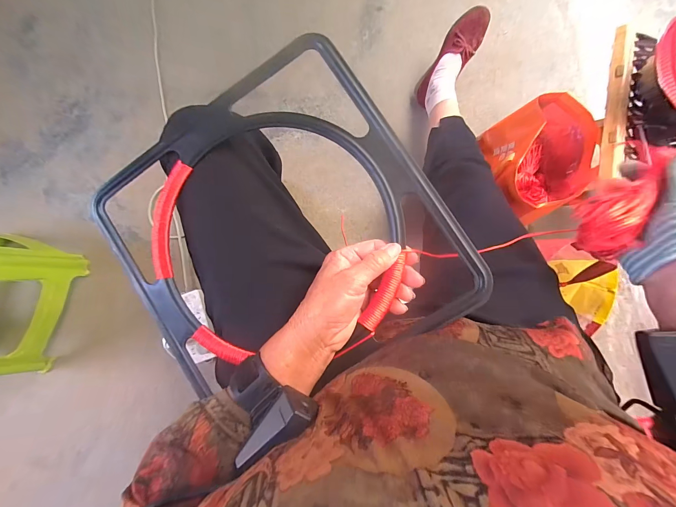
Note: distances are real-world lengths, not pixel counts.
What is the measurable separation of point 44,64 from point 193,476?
1.365 m

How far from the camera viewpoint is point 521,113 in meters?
0.600

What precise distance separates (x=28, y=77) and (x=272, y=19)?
84.5 cm

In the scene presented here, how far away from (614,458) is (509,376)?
0.213 feet

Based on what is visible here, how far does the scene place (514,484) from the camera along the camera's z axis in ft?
0.452

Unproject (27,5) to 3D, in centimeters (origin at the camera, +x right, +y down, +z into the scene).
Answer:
(-101.6, -81.0, 96.4)

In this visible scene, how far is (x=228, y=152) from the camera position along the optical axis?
33.2 centimetres

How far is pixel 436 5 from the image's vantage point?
2.953 feet

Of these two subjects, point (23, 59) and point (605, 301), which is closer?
point (605, 301)

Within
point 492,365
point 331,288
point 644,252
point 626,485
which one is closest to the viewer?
point 626,485

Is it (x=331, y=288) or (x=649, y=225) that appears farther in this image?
(x=649, y=225)

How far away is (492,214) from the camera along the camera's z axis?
47.9cm

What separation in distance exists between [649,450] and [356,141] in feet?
0.981

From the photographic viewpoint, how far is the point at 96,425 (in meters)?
0.824

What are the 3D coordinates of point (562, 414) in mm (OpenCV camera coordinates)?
(129, 93, 169)

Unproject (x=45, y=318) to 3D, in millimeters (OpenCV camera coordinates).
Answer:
(-822, 181, 828)

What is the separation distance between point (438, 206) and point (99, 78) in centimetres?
117.1

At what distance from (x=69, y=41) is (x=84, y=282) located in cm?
78.2

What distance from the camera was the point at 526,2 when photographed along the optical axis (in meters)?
0.899

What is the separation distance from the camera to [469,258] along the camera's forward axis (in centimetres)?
28.4

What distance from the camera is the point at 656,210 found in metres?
0.306

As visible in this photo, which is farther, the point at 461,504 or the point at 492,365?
the point at 492,365

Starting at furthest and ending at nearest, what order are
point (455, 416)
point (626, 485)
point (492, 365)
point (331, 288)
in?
point (331, 288), point (492, 365), point (455, 416), point (626, 485)
